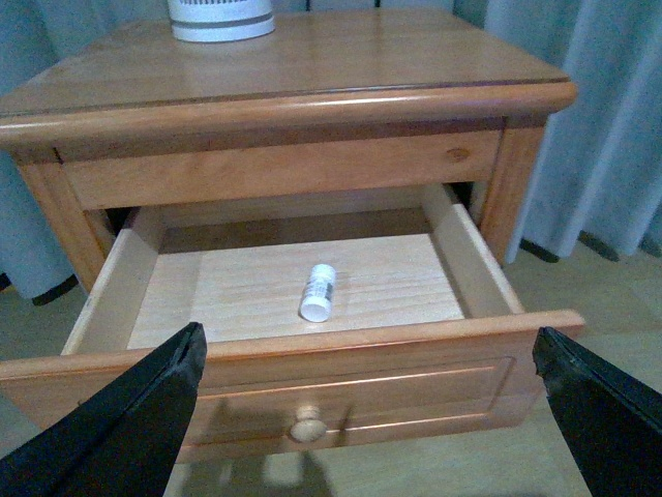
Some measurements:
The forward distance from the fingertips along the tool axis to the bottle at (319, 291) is 25.3cm.
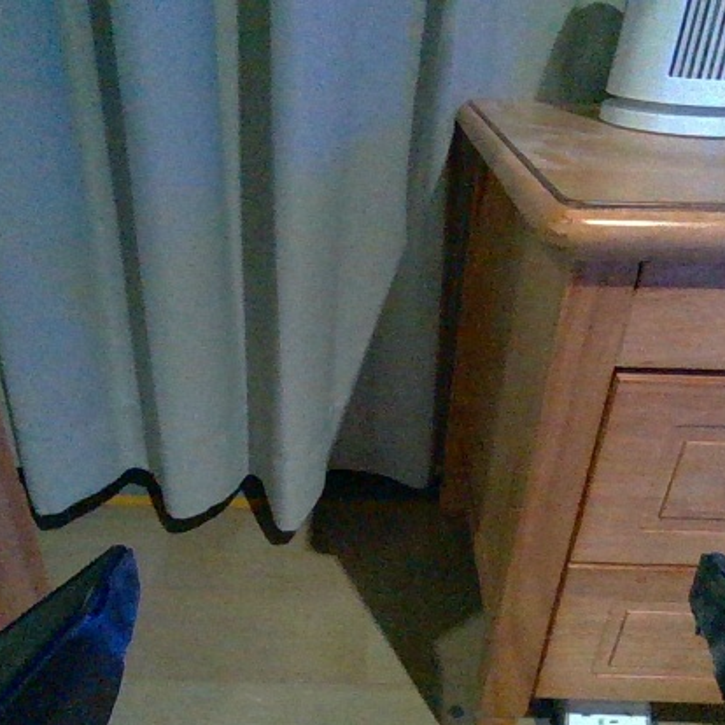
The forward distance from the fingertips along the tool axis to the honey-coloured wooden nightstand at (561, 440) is 27.8cm.
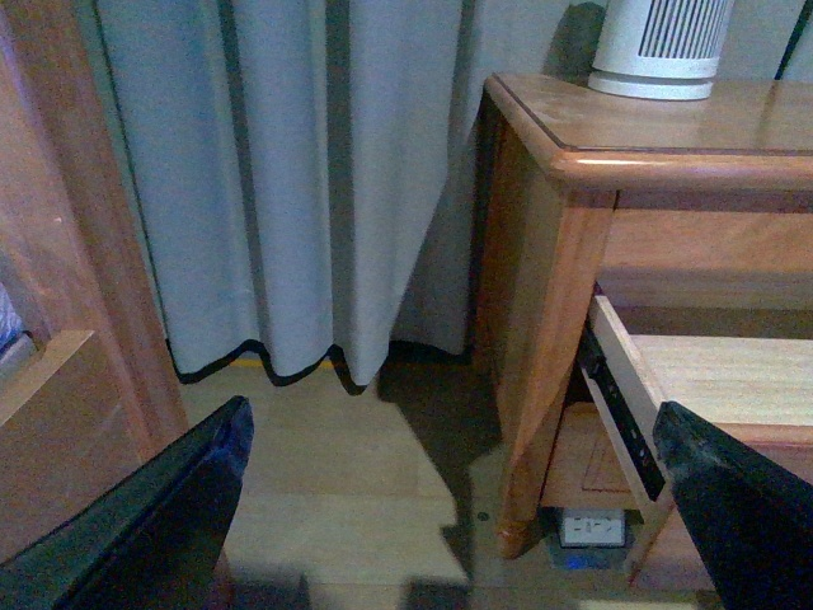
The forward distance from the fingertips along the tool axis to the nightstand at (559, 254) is 28.2cm.
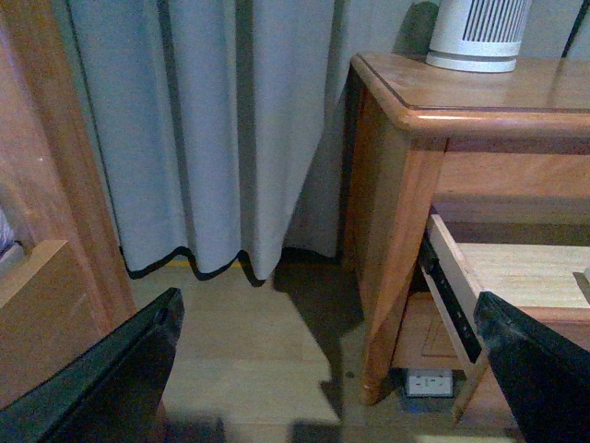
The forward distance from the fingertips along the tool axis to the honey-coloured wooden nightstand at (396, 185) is 30.1cm.
